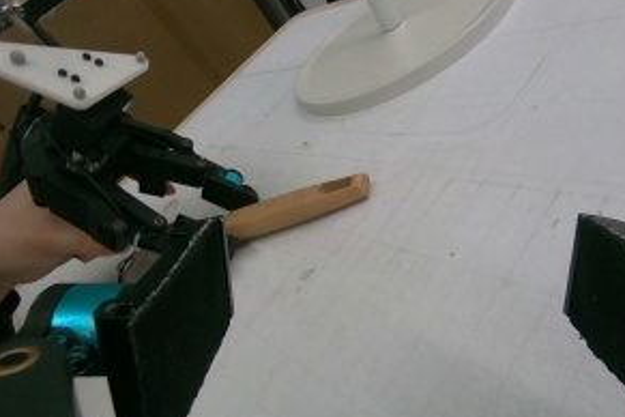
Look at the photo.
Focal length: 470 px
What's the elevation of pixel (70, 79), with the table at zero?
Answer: 135 millimeters.
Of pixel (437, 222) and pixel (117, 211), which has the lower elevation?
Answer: Pixel (437, 222).
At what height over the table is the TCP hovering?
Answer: 77 millimeters.
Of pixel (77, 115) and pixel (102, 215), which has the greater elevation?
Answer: Pixel (77, 115).
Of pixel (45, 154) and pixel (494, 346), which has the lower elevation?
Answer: Pixel (494, 346).
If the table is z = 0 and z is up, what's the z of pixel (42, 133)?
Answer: 124 millimeters.
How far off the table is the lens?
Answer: 149 millimeters.
